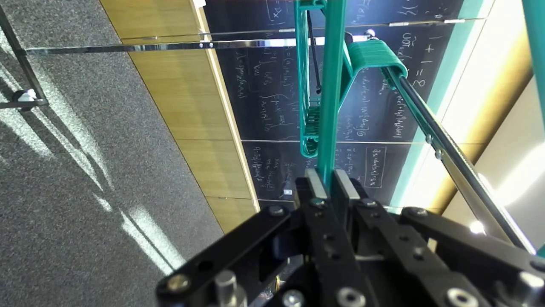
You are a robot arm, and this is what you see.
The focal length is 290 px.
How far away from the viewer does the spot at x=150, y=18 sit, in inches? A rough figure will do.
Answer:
Estimated at 76 in.
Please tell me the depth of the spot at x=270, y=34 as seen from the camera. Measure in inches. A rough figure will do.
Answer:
75 in.
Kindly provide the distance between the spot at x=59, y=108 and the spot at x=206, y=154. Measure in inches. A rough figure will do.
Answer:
Looks like 59 in.
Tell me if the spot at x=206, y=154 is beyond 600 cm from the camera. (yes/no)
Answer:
no
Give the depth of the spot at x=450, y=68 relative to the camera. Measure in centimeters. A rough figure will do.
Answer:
193 cm or so.
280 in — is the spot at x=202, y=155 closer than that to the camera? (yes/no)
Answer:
yes
